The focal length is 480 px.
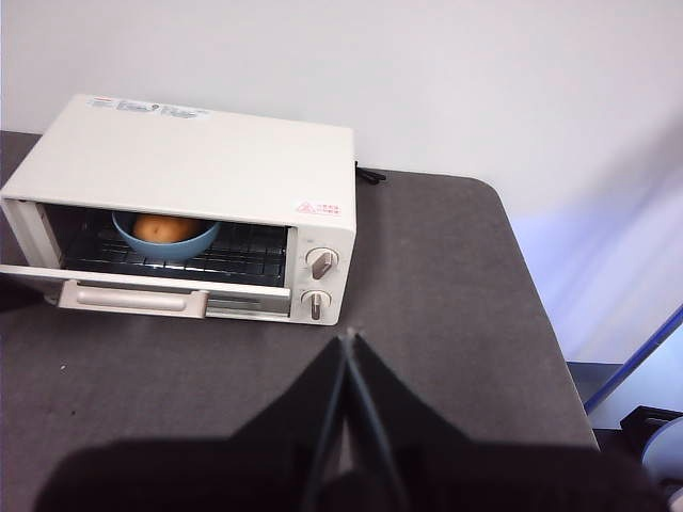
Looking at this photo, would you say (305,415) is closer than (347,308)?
Yes

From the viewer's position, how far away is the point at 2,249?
658 millimetres

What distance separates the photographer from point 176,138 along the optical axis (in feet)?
1.89

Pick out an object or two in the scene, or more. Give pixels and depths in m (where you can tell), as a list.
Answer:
- potato (163, 226): 0.573 m
- black cable (368, 174)
- oven (204, 160): 0.552 m

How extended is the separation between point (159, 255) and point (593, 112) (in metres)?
0.79

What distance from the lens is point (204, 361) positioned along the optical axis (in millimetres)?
597

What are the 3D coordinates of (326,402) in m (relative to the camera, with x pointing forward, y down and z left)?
(0.091, 0.028, 0.005)

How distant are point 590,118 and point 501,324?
45.5cm

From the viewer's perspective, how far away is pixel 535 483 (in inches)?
2.09

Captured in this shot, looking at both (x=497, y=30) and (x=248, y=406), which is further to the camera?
(x=497, y=30)

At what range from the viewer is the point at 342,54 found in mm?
790

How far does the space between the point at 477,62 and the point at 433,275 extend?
0.37 m

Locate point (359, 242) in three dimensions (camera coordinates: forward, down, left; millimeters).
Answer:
(789, -20, -15)

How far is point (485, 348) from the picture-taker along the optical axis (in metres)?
0.68

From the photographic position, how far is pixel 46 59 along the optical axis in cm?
77.3

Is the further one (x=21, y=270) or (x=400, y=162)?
(x=400, y=162)

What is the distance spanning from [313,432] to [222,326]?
580 millimetres

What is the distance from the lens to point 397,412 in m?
0.09
